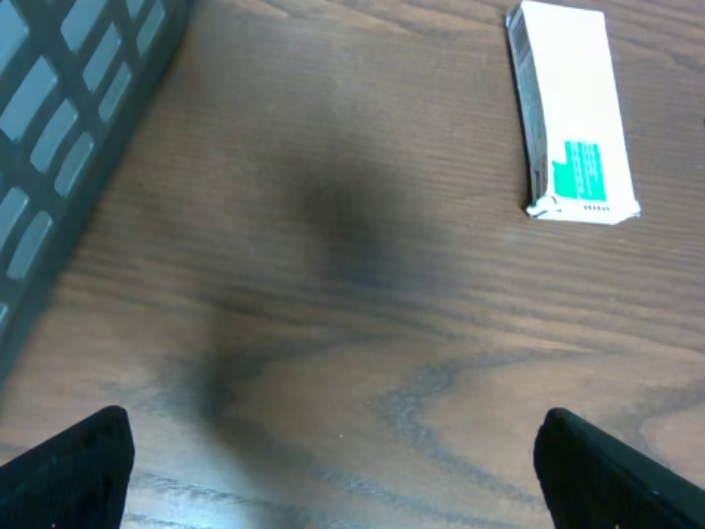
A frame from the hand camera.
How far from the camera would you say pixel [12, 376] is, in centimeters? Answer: 19.8 centimeters
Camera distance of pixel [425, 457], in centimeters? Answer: 21.7 centimeters
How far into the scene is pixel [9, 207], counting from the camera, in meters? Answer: 0.148 meters
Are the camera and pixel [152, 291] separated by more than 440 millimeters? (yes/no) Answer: No
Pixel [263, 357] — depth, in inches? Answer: 8.6 inches
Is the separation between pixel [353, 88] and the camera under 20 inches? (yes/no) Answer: Yes
